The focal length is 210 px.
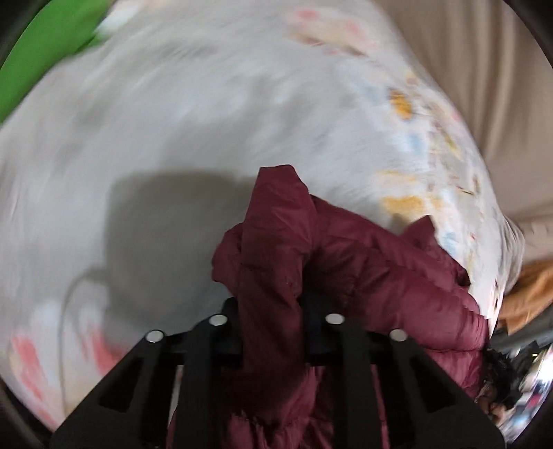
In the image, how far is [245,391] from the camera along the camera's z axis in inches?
2.52

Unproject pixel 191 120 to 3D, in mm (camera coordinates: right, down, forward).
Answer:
(-64, -82, 137)

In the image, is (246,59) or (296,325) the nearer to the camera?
(296,325)

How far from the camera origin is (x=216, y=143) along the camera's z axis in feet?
0.463

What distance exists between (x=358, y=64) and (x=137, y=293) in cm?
41.2

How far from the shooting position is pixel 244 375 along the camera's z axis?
68 millimetres

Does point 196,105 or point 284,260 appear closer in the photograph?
point 284,260

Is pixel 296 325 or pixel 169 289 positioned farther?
pixel 169 289

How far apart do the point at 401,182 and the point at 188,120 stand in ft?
0.784

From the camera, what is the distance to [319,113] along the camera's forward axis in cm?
19.0

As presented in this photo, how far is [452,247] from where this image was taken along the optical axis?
0.890 ft

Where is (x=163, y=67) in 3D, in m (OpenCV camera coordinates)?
(-0.106, -0.152, 0.136)

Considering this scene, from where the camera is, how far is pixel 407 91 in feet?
0.984

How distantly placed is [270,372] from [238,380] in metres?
0.013

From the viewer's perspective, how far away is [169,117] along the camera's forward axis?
0.131 m

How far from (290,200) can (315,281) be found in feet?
0.162

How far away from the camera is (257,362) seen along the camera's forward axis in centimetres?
7.0

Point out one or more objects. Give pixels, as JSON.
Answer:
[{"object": "jacket", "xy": [363, 276]}, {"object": "green cloth", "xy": [45, 52]}]
